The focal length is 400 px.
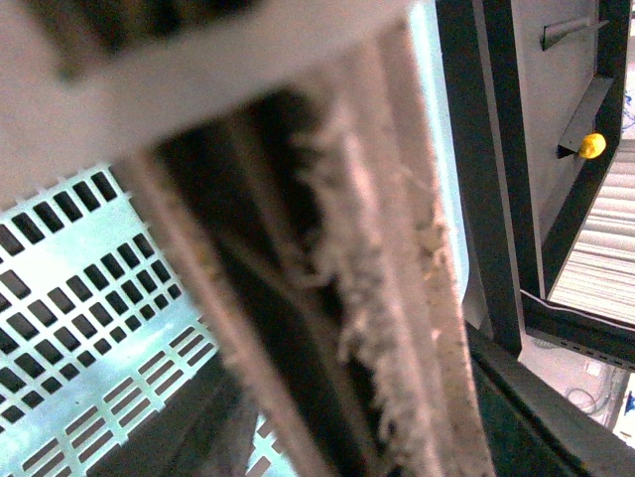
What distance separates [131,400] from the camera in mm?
324

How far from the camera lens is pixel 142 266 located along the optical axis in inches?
12.55

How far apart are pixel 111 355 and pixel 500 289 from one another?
0.765 meters

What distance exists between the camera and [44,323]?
279mm

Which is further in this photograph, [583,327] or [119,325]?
[583,327]

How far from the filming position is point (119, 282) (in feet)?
1.013

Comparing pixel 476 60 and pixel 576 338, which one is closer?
pixel 476 60

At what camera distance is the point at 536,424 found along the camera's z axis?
0.208 feet

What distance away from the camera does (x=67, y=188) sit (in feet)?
0.895

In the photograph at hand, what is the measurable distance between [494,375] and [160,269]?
30.3 cm

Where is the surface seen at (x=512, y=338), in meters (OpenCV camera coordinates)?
(0.472, 0.230, 0.951)

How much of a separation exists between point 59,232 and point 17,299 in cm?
5.2

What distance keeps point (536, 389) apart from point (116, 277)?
1.005 feet

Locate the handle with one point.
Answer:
(387,299)

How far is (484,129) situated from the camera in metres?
0.599

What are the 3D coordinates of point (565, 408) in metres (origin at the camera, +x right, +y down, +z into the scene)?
(0.041, 0.028, 0.065)

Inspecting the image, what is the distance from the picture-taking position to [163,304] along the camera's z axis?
338 millimetres
